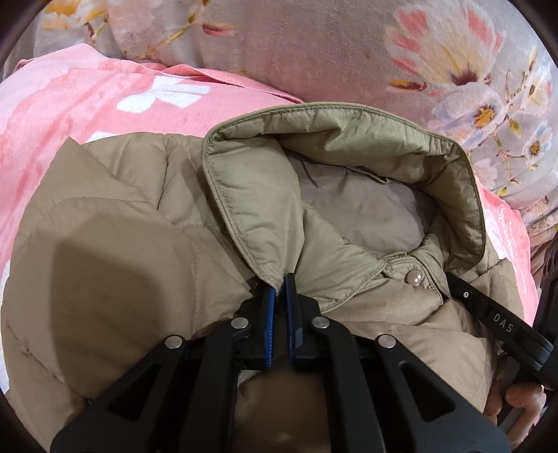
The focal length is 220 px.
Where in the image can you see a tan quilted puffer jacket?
[115, 244]

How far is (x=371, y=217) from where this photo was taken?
0.154 meters

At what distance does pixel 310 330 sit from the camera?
0.073 metres

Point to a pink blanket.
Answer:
[87, 101]

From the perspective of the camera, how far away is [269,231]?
0.372 feet

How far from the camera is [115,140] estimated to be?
0.358ft

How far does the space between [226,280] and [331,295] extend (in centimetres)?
5.7

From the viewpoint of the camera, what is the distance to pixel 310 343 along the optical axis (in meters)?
0.069

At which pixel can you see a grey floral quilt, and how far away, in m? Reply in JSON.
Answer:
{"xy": [314, 45], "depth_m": 0.188}

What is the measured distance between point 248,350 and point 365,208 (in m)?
0.134

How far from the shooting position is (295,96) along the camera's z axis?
0.277 metres

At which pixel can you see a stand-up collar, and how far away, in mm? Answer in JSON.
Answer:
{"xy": [334, 139], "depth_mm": 140}

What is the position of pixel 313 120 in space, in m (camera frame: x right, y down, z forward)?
(0.022, -0.069, 0.126)

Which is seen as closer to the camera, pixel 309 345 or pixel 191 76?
pixel 309 345

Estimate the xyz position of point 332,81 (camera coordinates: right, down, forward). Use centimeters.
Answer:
(7.2, -19.5, 23.6)

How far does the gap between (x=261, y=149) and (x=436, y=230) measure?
0.535 feet

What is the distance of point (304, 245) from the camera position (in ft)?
0.418

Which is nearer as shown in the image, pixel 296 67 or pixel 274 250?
pixel 274 250

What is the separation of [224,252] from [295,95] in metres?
0.271

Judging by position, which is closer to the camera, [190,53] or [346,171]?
[346,171]

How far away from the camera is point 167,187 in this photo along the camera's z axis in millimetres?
117
